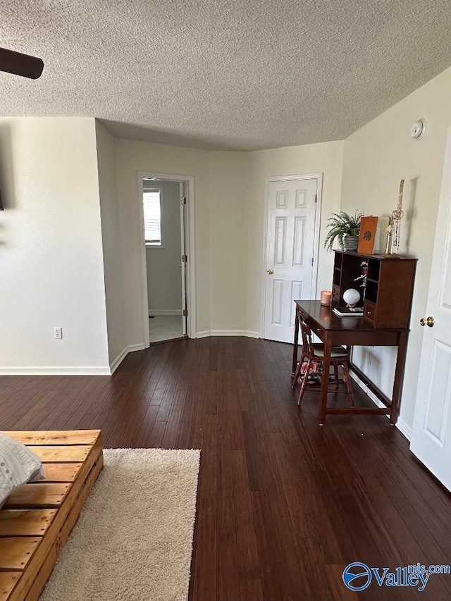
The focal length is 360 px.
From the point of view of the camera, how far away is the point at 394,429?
104 inches

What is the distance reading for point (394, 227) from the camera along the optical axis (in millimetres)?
2658

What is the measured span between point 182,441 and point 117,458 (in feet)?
1.43

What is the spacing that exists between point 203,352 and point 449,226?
9.60 ft

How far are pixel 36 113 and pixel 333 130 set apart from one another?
9.09ft

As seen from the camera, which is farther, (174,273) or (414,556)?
(174,273)

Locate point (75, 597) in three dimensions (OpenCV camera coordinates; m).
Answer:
(-0.59, 1.17, 1.39)

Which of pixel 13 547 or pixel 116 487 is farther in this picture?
pixel 116 487

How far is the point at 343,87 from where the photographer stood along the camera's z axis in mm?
2441

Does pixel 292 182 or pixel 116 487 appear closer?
pixel 116 487

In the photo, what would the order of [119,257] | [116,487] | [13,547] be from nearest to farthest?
[13,547] → [116,487] → [119,257]

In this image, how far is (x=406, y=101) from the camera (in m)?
2.60

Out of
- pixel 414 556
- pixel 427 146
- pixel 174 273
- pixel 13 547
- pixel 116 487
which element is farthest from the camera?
pixel 174 273

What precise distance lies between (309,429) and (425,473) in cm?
76

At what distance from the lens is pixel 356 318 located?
9.37 feet

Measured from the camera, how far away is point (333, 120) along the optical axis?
322 cm

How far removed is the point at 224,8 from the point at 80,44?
853 mm

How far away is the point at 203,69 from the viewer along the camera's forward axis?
7.19 feet

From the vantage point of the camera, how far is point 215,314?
4934 millimetres

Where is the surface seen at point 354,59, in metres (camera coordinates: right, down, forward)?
(0.74, -1.38, 2.04)

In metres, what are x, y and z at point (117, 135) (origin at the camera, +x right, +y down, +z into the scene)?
(-1.16, -1.76, 3.79)

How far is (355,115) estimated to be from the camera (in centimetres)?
306

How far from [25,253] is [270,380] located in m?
2.67
